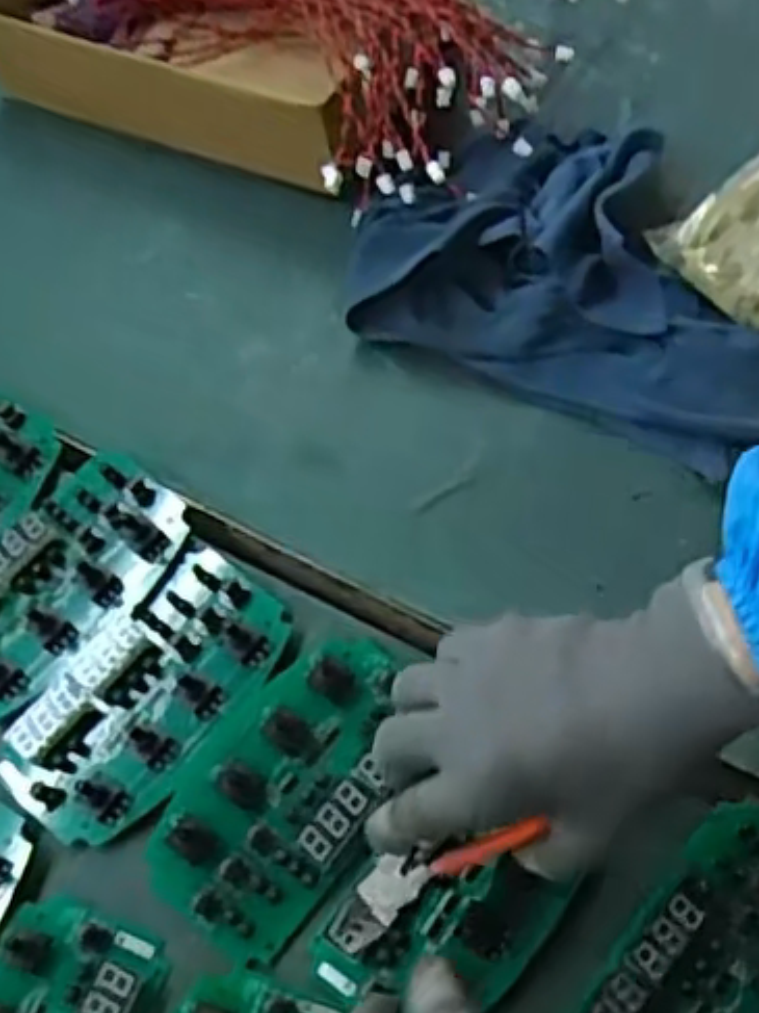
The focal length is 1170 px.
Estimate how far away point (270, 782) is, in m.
0.526
